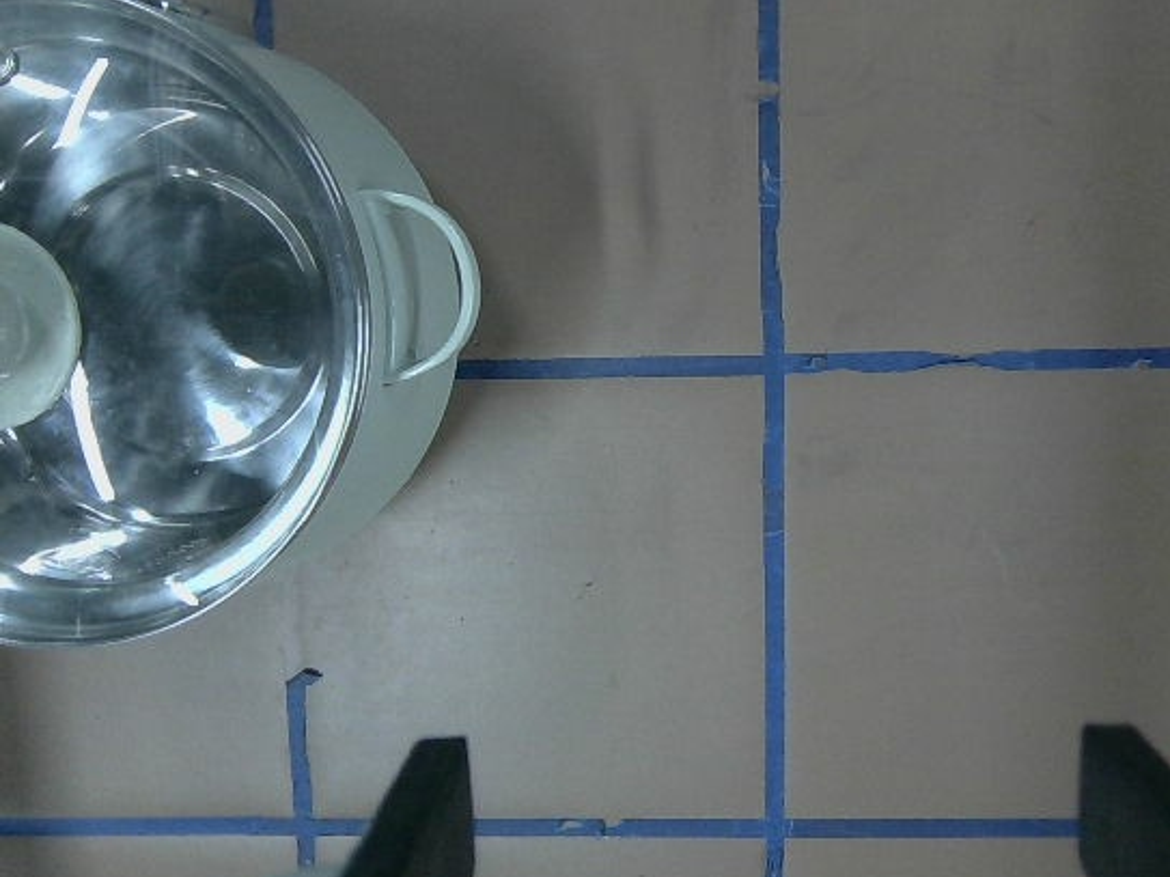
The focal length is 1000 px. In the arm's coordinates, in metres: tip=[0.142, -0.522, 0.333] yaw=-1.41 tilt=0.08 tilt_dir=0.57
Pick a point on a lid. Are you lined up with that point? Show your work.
Lid: pixel (184, 289)
Spot straight below the gripper: (743, 484)
Error right in the image ≈ -0.249 m
Error up in the image ≈ 0.099 m
Image right, in the arm's axes = (cos(yaw), sin(yaw)) = (cos(-1.41), sin(-1.41)) = (0.160, -0.987)
Image up, in the arm's axes = (-sin(yaw), cos(yaw)) = (0.987, 0.160)
Move = error right * image right + error up * image up = -0.249 * (0.160, -0.987) + 0.099 * (0.987, 0.160) = (0.058, 0.262) m
Goal = tip + move = (0.142, -0.522) + (0.058, 0.262) = (0.200, -0.260) m
Distance to move = sqrt(0.058^2 + 0.262^2) = 0.268 m
Lined up (within 0.02 m)? 0.268 >= 0.02, so no
